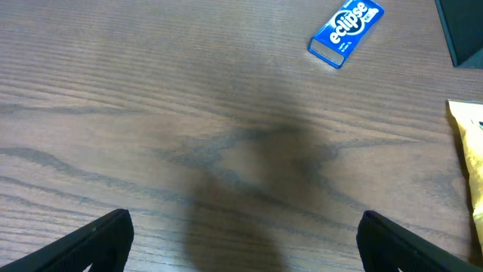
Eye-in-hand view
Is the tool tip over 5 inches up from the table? no
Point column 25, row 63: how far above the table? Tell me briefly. Its height is 0.0 inches.
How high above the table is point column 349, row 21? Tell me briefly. It's 0.9 inches up.
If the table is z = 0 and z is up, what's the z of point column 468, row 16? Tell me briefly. Its height is 1.1 inches.
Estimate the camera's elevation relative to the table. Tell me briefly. The camera is at 7.9 inches.
